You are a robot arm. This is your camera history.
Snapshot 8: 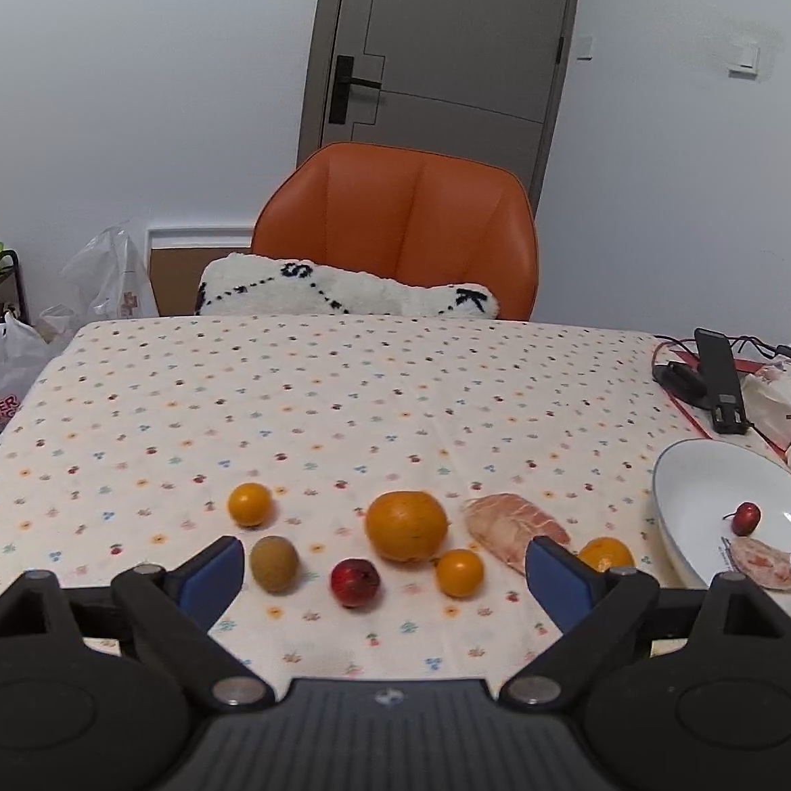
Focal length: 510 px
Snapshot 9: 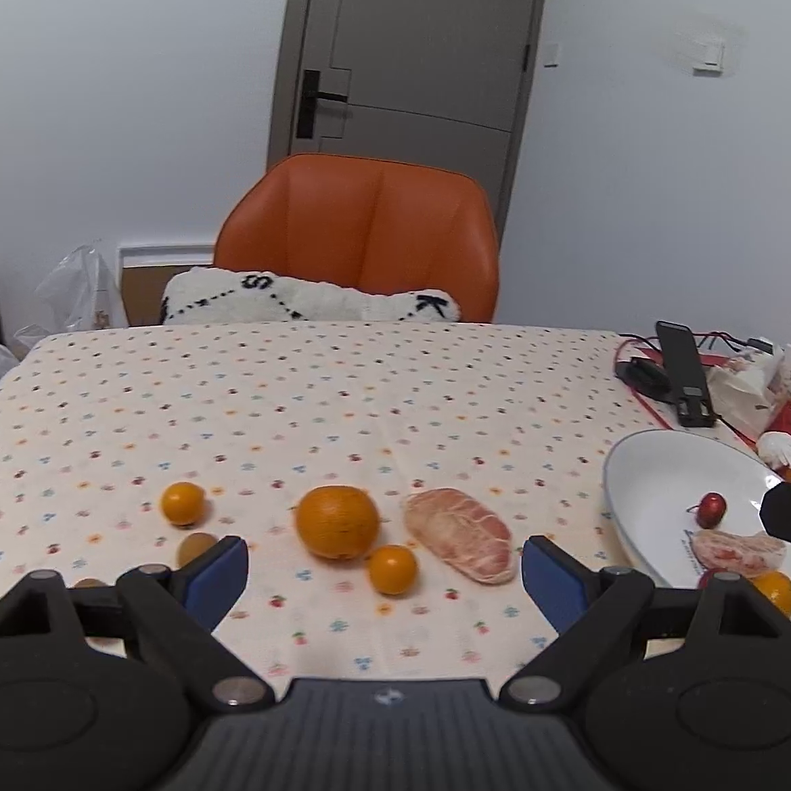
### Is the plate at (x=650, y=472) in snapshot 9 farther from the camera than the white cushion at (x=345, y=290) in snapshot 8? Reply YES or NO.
NO

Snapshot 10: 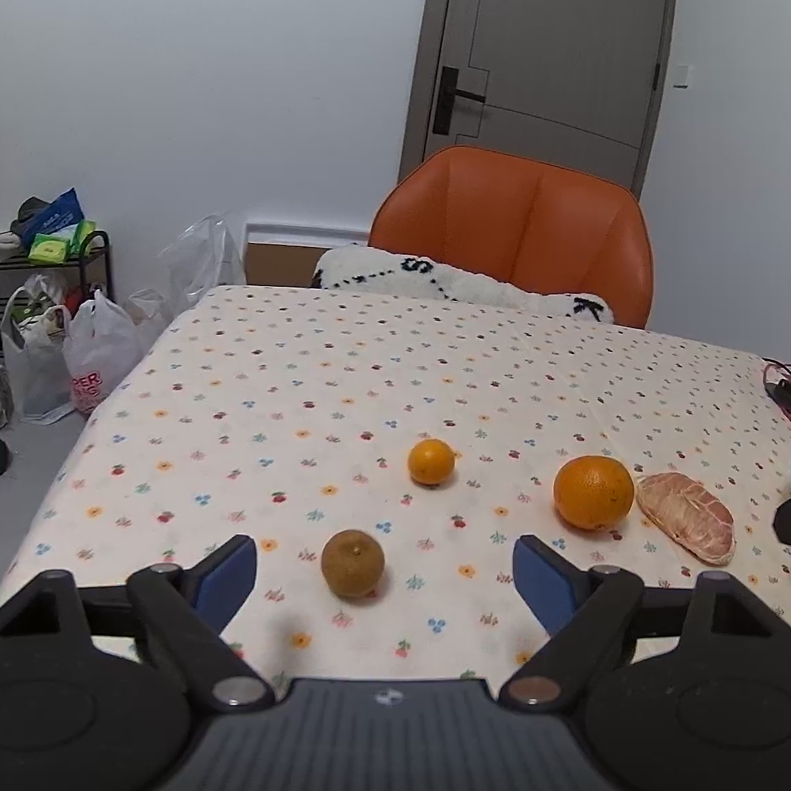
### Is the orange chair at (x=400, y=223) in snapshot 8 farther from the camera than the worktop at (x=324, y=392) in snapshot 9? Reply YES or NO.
YES

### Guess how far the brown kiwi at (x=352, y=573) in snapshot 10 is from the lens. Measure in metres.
0.19

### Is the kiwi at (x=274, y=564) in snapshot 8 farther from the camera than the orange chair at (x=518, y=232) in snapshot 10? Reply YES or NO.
NO

